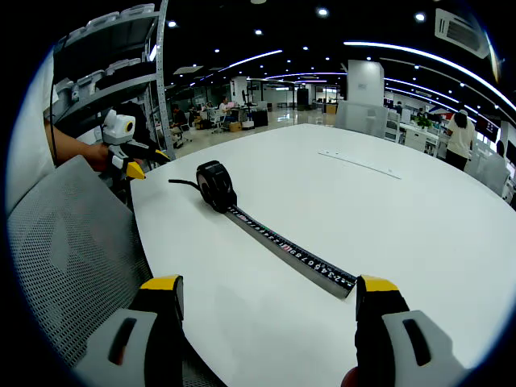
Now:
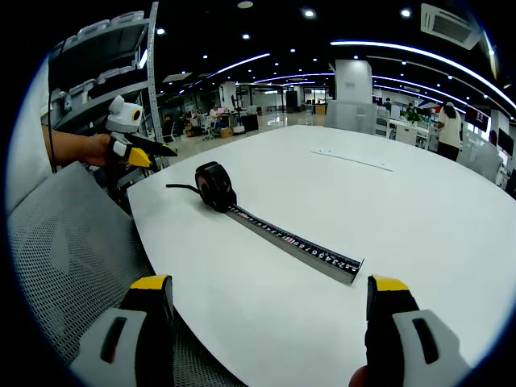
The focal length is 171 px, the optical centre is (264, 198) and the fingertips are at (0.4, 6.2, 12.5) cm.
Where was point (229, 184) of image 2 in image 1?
[229, 184]
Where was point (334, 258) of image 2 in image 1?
[330, 270]
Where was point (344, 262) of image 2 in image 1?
[340, 276]
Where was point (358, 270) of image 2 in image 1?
[353, 286]
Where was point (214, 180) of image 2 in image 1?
[214, 180]
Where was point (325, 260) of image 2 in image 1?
[321, 272]
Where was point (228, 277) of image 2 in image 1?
[222, 282]
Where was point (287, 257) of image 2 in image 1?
[283, 266]
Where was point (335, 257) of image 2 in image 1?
[332, 270]
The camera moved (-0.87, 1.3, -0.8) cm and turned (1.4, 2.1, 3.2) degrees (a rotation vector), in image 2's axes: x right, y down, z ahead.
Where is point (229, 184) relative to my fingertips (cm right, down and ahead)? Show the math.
Match in image 1: (229, 184)
Lens distortion: small
Without the rotation = (229, 184) rotated by (-1.4, -2.1, -3.2) degrees = (222, 190)
Parallax in x = 222 − 229 = -7 px, too small to triangulate
Depth by eye ≈ 31.2 cm
Right of the camera ≈ -6.6 cm
Down from the camera ≈ -2.6 cm
From the fingertips = (right, down, depth) − fingertips = (-6.6, -2.6, 31.2) − (0.4, 6.2, 12.5) = (-7.0, -8.8, 18.7) cm
Between the fingers? no
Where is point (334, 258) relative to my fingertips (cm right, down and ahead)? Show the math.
Match in image 1: (330, 270)
Lens distortion: too large to triangulate
Depth by eye ≈ 18.9 cm
Right of the camera ≈ 8.5 cm
Down from the camera ≈ 7.4 cm
From the fingertips = (right, down, depth) − fingertips = (8.5, 7.4, 18.9) − (0.4, 6.2, 12.5) = (8.1, 1.2, 6.4) cm
Between the fingers? no
